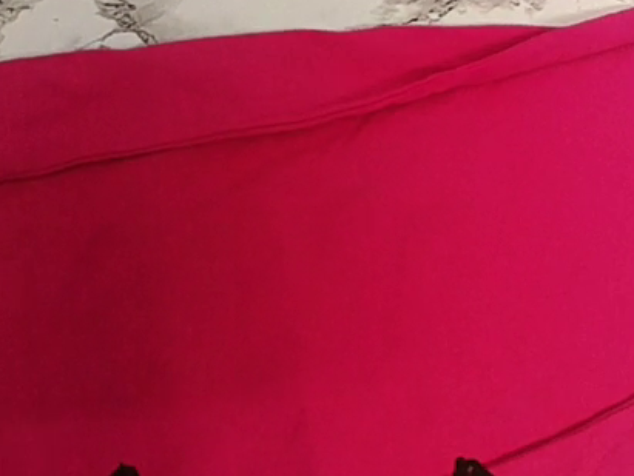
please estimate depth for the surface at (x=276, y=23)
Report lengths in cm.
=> 23.1
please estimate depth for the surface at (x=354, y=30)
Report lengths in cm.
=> 22.9
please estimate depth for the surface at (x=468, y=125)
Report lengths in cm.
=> 23.3
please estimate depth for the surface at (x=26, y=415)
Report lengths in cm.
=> 16.7
